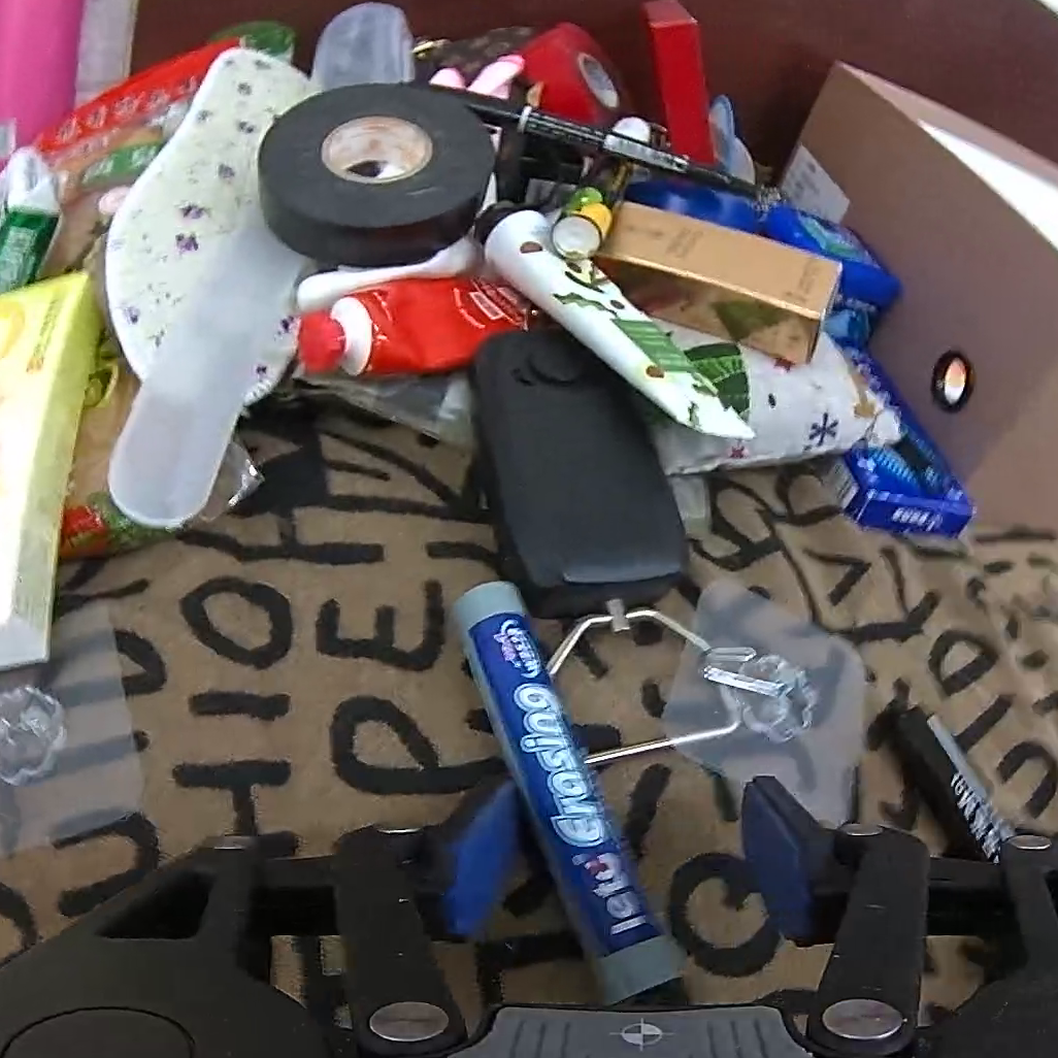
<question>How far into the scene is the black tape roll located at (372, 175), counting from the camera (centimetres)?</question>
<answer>~20.2cm</answer>
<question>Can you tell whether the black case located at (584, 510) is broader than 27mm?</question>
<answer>yes</answer>
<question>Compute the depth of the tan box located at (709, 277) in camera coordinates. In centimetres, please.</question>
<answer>~22.7cm</answer>
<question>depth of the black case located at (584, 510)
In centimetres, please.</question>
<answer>~19.6cm</answer>
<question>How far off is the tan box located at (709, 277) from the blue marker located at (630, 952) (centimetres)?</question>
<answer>~19.5cm</answer>
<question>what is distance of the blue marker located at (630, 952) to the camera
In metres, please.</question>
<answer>~0.132m</answer>
